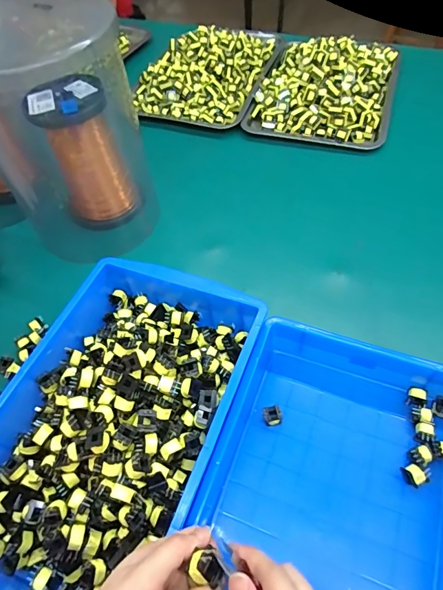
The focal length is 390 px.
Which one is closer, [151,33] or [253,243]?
[253,243]

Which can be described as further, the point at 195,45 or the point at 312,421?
the point at 195,45

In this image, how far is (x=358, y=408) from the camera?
462mm

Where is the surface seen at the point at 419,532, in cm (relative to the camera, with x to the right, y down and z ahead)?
(19.5, 23.4, 38.2)

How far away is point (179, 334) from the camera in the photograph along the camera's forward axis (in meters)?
0.468

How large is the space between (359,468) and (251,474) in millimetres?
116

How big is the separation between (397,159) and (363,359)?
410 mm

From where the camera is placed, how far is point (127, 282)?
0.537 metres

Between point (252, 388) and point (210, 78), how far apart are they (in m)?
0.663

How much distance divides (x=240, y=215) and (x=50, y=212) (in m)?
0.305

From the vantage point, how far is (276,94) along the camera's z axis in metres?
0.777

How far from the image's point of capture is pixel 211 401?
0.404m

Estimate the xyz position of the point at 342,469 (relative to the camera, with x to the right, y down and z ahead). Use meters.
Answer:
(0.129, 0.187, 0.415)

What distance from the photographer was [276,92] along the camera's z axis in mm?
776

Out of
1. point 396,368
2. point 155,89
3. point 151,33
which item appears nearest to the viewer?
point 396,368

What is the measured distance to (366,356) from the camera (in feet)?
1.495

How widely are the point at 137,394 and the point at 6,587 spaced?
20.8cm

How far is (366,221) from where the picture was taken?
615 mm

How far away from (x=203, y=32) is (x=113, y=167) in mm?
431

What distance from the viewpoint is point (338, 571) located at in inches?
14.63

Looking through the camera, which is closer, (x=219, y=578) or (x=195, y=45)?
(x=219, y=578)

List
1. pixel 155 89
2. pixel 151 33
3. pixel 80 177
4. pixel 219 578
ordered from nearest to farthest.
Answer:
pixel 219 578
pixel 80 177
pixel 155 89
pixel 151 33

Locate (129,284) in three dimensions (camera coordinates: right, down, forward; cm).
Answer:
(-12.7, -1.5, 53.8)
